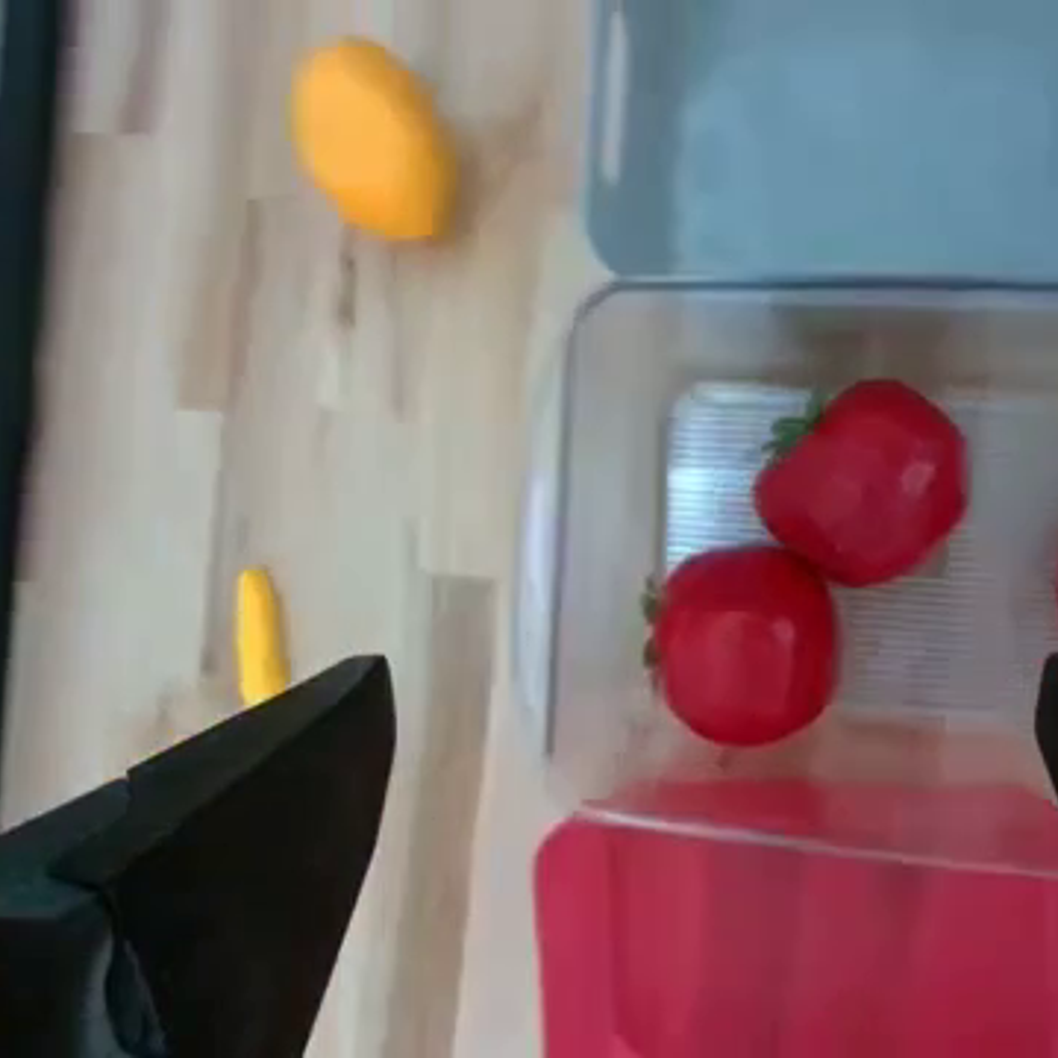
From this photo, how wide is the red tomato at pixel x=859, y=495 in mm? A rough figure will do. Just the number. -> 62
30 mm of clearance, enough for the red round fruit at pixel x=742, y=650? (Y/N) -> N
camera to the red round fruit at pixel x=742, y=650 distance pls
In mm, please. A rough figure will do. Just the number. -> 301
